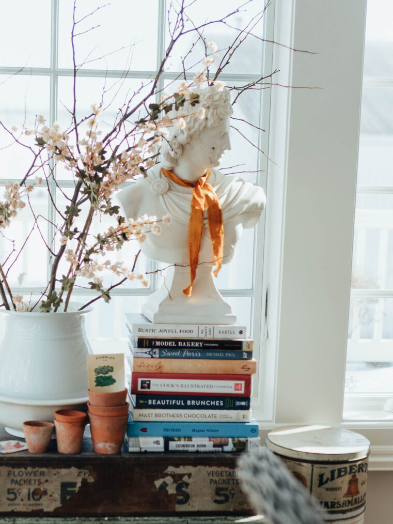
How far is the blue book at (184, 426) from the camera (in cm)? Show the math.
Edges: (127, 427), (258, 430)
Actual size: about 31.3 cm
Size in pixels = sqrt((258 - 127)^2 + (430 - 427)^2) = 131 px
Focal length: about 1000 px
Depth = focal length * actual size / size in pixels = 1000 * 31.3 / 131 = 238.9 cm
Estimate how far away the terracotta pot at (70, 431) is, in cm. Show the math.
Edges: (71, 408), (71, 454)
Actual size: about 10.4 cm
Size in pixels = 454 - 408 = 46 px
Depth = focal length * actual size / size in pixels = 1000 * 10.4 / 46 = 226.1 cm
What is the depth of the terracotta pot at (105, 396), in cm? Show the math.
Edges: (88, 397), (127, 397)
Actual size: about 8.9 cm
Size in pixels = 127 - 88 = 39 px
Depth = focal length * actual size / size in pixels = 1000 * 8.9 / 39 = 228.2 cm
